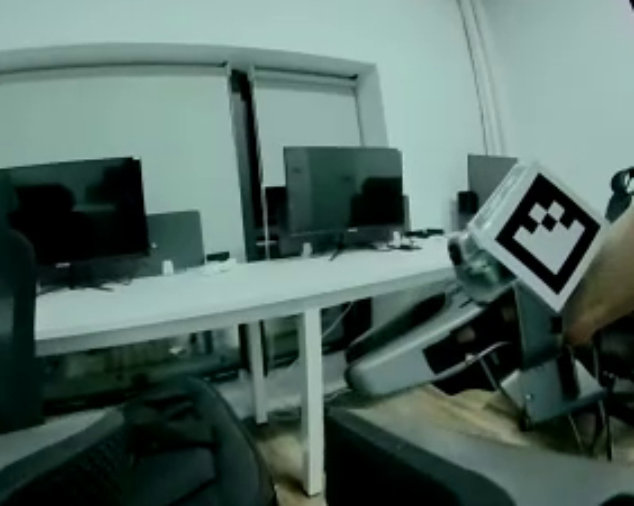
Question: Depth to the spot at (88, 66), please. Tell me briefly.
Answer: Maybe 4.1 ft.

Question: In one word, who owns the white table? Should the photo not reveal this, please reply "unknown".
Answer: Unknown

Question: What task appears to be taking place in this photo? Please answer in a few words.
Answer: Handling a gripper device with a marker

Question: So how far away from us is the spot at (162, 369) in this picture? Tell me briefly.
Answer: Maybe 6.4 ft.

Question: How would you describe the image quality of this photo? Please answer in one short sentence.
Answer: The image is somewhat blurry and has a greenish tint.

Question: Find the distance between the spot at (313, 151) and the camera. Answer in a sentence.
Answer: I'd estimate 4.8 ft.

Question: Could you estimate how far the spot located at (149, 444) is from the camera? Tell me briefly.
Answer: Roughly 1.0 ft.

